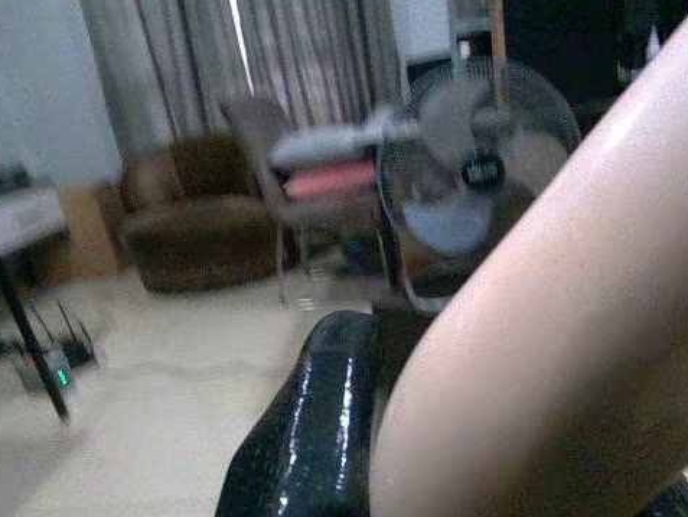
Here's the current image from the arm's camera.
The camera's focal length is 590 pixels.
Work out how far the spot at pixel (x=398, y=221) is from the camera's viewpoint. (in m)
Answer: 1.177m from the camera.
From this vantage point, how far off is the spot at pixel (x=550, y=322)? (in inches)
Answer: Approximately 2.4in.
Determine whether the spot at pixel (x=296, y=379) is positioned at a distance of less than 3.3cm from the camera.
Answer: nope
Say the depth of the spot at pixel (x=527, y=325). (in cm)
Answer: 6.3cm, roughly.
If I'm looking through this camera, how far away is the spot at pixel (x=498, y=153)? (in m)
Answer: It's 1.098m away.
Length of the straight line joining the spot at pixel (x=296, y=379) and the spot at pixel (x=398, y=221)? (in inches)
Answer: Around 43.8in, point to point.
